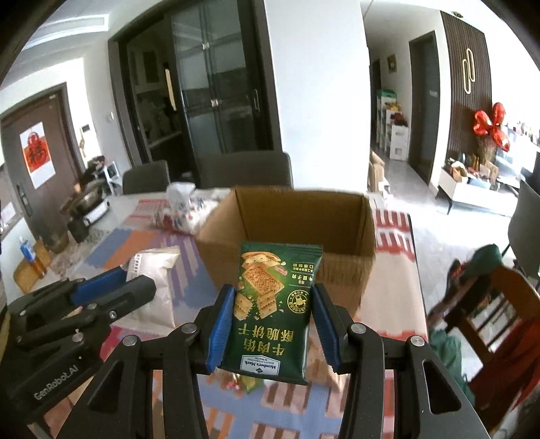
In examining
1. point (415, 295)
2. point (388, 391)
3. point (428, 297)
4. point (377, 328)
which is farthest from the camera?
point (428, 297)

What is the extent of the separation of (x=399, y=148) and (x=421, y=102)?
3.006 feet

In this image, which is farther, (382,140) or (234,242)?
(382,140)

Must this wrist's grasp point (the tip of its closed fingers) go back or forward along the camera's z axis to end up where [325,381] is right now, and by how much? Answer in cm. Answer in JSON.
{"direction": "forward", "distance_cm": 8.0}

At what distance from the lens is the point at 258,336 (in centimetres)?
9.8

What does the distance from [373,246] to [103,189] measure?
1.129 m

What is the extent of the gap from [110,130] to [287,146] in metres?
1.835

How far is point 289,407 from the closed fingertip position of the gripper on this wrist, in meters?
0.205

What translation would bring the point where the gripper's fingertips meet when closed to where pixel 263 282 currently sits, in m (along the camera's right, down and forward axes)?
(-0.006, -0.009, -0.017)

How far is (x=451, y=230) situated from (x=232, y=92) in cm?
221.8

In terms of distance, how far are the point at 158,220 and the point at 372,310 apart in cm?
58.9

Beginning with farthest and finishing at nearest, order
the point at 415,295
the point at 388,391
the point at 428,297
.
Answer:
the point at 428,297, the point at 415,295, the point at 388,391

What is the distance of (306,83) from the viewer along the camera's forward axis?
3.359 feet

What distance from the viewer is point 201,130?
1487mm

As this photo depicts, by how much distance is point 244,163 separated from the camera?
2.431ft

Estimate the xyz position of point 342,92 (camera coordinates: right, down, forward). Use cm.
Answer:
(42.1, -85.6, 100.9)

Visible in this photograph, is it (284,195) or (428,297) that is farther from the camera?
(428,297)

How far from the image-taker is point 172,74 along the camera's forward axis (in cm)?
116.1

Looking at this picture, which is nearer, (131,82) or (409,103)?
(131,82)

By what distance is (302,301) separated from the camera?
0.106 m

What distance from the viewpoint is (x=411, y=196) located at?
1943 mm

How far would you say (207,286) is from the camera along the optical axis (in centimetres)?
38.7

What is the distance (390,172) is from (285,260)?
9.918 ft

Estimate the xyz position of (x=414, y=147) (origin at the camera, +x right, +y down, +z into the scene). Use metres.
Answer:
(2.215, -1.340, 2.514)

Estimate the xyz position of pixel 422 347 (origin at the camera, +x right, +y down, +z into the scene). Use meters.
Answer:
(0.059, 0.045, 0.057)

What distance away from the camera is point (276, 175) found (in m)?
0.716

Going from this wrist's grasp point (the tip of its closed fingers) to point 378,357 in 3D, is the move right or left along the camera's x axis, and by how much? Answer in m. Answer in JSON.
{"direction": "right", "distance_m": 0.036}
